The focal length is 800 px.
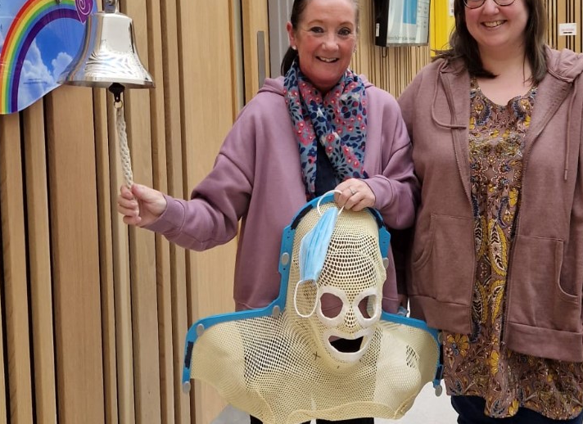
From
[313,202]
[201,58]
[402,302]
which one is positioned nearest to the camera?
[313,202]

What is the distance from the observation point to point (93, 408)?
2.16 metres

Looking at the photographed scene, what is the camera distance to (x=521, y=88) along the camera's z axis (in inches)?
78.4

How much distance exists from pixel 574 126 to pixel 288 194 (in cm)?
70

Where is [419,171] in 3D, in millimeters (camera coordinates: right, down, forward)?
(324, -103, 2029)

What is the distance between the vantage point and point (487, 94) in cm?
202

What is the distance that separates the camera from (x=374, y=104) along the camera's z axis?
1.97m

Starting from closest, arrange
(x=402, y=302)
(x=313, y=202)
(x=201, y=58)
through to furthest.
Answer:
(x=313, y=202) < (x=402, y=302) < (x=201, y=58)

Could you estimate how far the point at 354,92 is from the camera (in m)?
1.92

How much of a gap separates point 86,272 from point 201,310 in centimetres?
109

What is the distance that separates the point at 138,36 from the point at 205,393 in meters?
1.48

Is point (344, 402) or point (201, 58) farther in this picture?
point (201, 58)

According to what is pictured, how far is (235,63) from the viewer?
11.0 ft

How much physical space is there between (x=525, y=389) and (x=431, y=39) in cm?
616

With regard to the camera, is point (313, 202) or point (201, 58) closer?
point (313, 202)

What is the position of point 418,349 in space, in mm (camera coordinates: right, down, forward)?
(309, 332, 1958)

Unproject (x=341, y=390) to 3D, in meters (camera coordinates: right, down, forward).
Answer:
(0.12, 0.41, 1.86)

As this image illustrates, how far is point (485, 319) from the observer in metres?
2.01

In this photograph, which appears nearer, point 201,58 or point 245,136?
point 245,136

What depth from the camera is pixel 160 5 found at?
240 centimetres

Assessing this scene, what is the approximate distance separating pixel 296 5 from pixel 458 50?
1.54ft

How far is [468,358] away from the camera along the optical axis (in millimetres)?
2041

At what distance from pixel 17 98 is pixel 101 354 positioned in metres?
0.77
